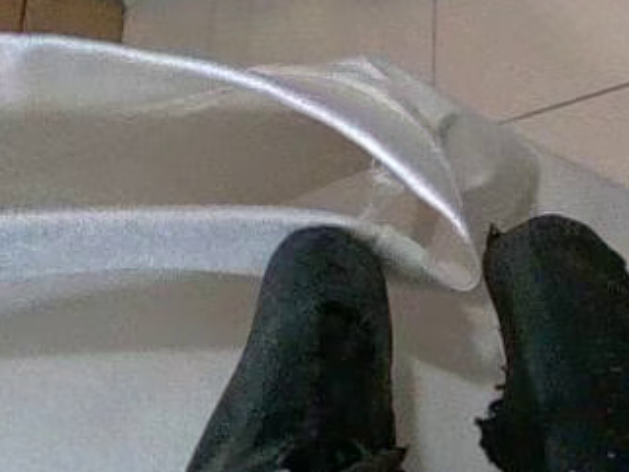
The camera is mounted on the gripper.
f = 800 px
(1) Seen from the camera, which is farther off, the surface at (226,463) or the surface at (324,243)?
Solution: the surface at (324,243)
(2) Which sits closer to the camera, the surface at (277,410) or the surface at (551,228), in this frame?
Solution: the surface at (277,410)
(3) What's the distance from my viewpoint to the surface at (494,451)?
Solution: 0.070 m
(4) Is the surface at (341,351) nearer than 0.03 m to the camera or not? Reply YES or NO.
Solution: NO
